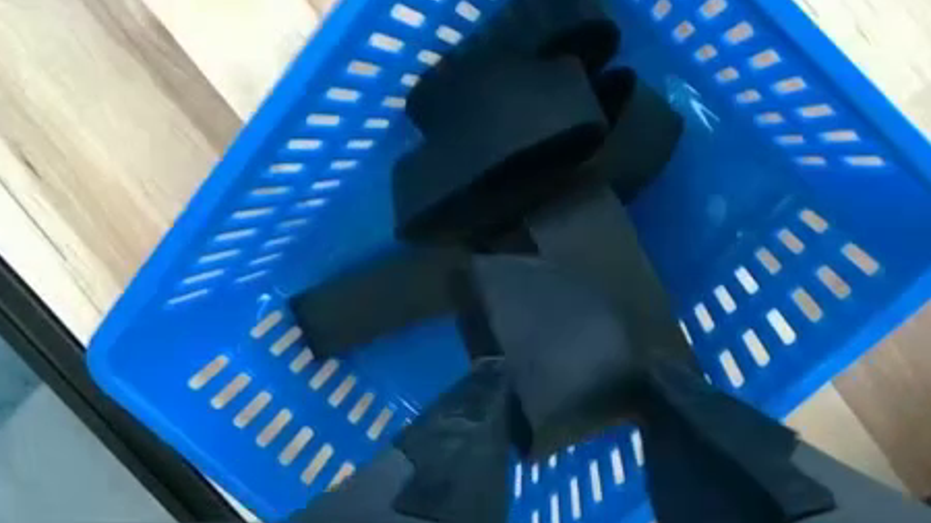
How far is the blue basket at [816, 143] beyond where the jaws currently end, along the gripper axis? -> 44 millimetres.
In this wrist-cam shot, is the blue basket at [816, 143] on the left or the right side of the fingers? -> Right.
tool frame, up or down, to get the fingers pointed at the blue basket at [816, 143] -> Up.
